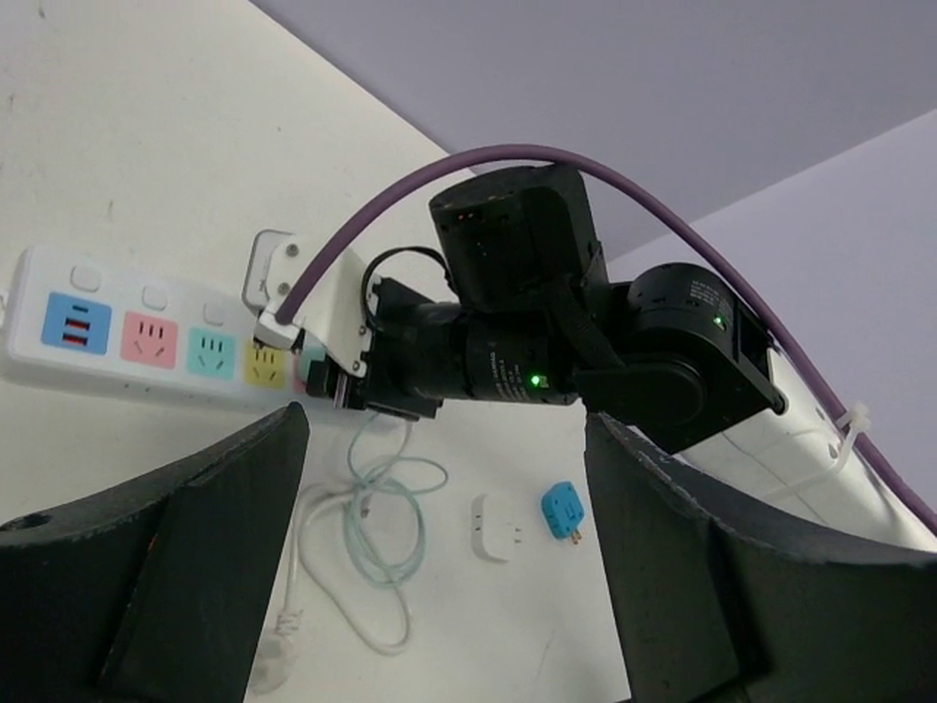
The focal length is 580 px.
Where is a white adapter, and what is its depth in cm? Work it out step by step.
Pixel: (495, 533)
Endpoints: (496, 497), (496, 561)
Size in pixels = 561 - 497 = 64 px
Physical size ≈ 6.7 cm
Distance from the camera = focal length * physical size / size in pixels = 580 * 6.7 / 64 = 60.7 cm
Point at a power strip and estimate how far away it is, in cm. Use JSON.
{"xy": [95, 328], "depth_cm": 34.9}
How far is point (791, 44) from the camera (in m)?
0.669
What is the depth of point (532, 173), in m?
0.250
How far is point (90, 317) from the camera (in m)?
0.349
